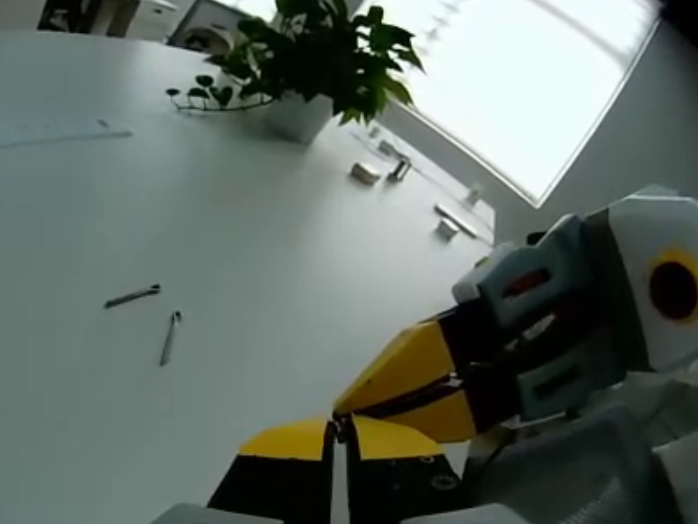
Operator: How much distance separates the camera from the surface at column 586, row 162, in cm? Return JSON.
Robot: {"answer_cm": 196}
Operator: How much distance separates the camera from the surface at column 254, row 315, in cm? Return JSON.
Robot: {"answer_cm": 32}
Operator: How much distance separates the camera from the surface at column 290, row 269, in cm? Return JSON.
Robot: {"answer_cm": 41}
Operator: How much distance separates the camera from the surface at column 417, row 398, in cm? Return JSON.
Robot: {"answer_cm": 13}
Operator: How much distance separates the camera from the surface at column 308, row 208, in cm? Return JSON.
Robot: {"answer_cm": 56}
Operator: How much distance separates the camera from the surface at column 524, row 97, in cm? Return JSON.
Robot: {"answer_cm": 202}
